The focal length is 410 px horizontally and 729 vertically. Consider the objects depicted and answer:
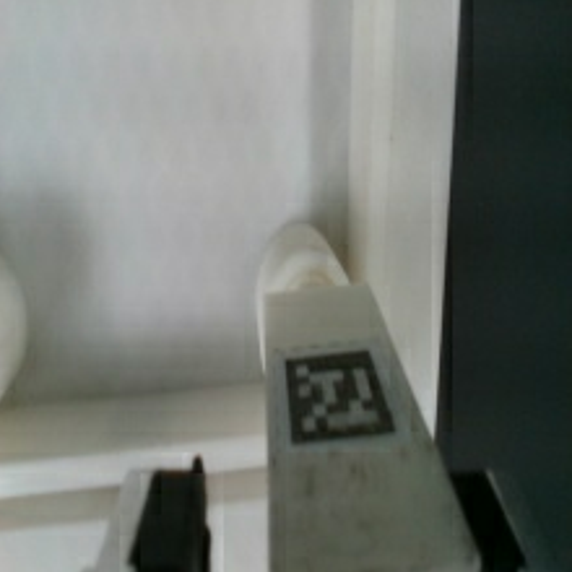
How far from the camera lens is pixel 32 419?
14.4cm

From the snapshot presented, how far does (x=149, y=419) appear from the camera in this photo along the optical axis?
0.14m

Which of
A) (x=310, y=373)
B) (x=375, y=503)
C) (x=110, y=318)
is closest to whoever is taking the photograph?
(x=375, y=503)

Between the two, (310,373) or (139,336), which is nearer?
(310,373)

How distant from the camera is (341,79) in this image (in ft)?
0.48

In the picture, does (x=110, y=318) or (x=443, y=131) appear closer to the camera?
(x=443, y=131)

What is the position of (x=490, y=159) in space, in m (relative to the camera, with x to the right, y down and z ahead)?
(0.080, -0.028, 0.161)

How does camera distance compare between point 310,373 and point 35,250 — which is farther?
point 35,250

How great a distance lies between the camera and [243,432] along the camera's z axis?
13.8 cm

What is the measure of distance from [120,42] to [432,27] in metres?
0.10

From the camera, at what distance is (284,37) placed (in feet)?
0.47

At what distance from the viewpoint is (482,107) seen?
0.16 meters

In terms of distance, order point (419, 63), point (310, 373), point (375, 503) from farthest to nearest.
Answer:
point (419, 63)
point (310, 373)
point (375, 503)

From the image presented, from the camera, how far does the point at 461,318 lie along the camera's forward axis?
0.17 metres

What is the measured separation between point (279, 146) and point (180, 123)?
35 millimetres

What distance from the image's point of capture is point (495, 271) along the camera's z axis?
0.17m

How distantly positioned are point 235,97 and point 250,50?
1.0 centimetres

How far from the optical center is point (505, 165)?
0.530 ft

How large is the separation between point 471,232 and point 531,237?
0.03 metres

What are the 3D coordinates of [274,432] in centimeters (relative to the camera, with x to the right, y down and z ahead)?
(-0.2, 1.4, 7.2)

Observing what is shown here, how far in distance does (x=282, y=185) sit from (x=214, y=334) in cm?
4.0

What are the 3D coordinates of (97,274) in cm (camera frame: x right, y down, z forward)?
(-6.7, -0.2, 14.7)
